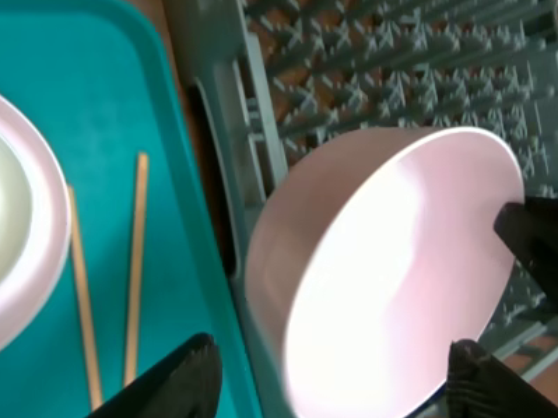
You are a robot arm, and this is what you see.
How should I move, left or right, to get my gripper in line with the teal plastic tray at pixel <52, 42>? left
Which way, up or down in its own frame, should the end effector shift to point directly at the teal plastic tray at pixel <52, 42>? up
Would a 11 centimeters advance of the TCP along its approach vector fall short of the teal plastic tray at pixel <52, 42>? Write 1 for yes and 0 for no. 1
